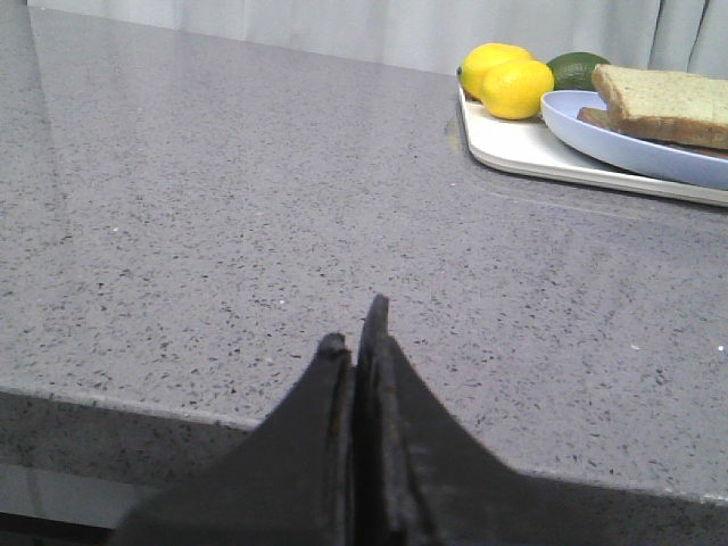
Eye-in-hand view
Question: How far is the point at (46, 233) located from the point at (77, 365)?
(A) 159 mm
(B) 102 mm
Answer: B

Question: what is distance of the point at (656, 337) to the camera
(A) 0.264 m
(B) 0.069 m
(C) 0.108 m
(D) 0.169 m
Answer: A

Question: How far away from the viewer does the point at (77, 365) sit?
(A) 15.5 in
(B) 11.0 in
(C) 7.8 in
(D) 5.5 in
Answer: C

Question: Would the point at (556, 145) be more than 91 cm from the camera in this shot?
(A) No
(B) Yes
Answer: A

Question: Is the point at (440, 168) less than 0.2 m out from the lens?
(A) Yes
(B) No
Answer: B

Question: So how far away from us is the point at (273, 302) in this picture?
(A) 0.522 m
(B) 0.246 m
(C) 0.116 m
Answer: B

